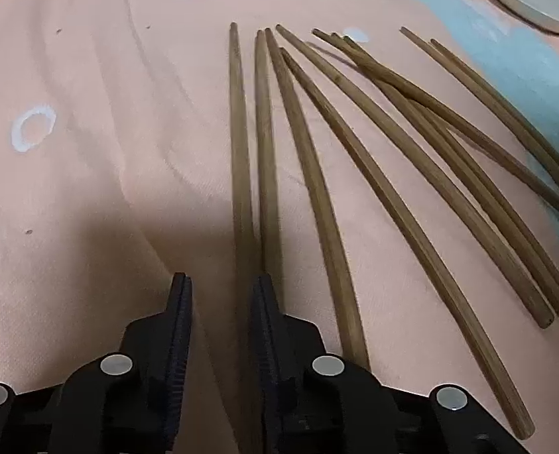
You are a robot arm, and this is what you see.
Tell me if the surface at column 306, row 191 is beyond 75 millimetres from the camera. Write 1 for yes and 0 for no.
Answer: 1
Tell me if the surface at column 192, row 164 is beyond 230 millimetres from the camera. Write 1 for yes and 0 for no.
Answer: 0
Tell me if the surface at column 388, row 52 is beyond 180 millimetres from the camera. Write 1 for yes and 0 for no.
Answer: 1
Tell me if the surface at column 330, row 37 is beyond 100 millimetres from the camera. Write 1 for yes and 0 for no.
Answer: 1
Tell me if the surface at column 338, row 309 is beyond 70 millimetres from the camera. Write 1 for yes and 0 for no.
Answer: 1
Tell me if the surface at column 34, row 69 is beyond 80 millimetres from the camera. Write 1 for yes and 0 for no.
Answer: 1
